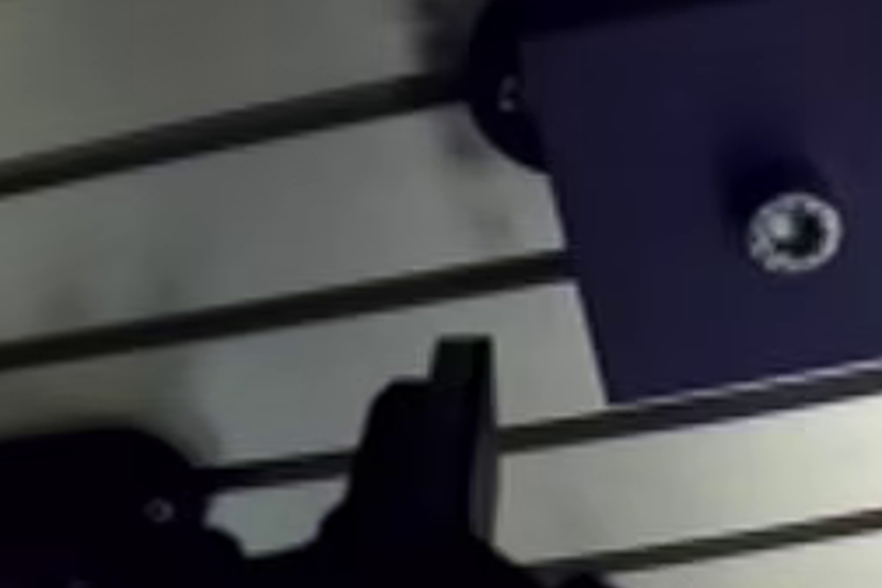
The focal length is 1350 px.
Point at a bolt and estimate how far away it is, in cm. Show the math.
Location: (785, 229)
Endpoints: (747, 232), (841, 232)
Apparent span = 841 - 747 = 94 px
Real span ~ 1.6 cm
Distance = focal length * real span / apparent span = 1350 * 1.6 / 94 = 23.0 cm
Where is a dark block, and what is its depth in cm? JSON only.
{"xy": [761, 64], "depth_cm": 20.8}
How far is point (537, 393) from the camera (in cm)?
33.4
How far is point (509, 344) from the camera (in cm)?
32.6
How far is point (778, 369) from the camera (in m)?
0.240
